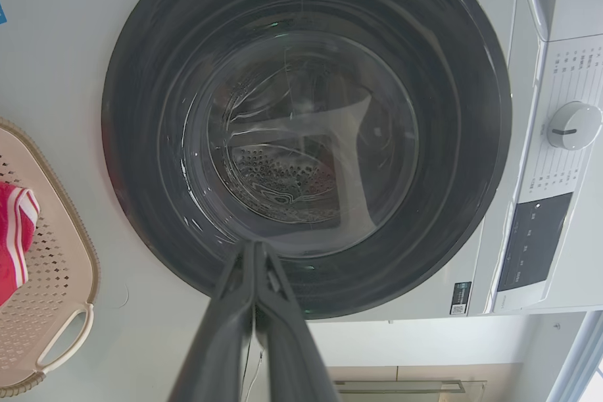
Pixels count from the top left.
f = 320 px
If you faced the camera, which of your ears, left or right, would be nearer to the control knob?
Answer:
Left
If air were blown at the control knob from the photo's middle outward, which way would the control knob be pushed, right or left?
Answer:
Right
